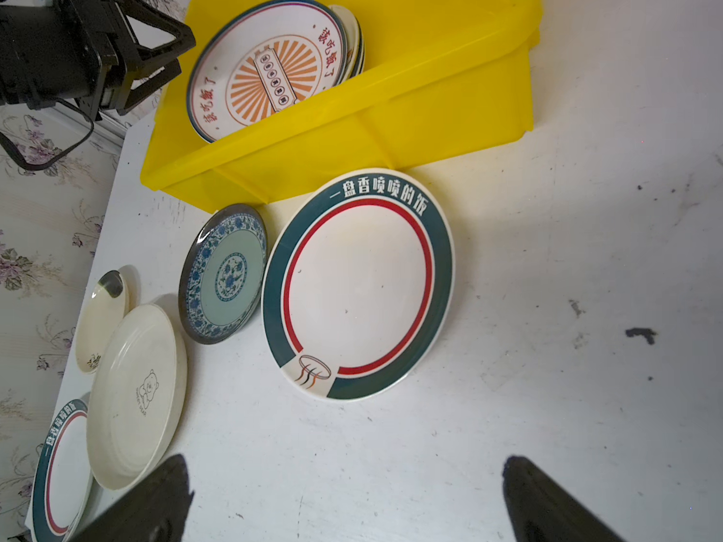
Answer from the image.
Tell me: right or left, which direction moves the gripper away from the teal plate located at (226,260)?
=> Right.
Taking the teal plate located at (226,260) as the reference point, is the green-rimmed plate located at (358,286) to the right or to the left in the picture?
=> Right.
